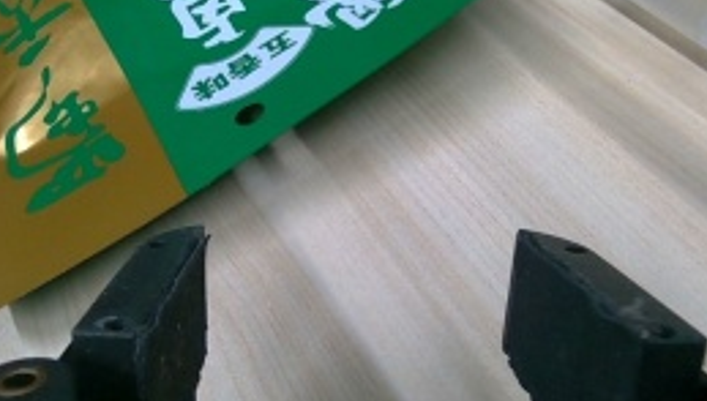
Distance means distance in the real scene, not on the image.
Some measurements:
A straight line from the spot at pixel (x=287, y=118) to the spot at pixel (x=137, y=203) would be four centimetres long.
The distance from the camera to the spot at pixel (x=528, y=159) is fifteen centimetres.
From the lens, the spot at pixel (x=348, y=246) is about fourteen centimetres away.
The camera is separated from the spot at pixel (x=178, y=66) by sixteen centimetres.
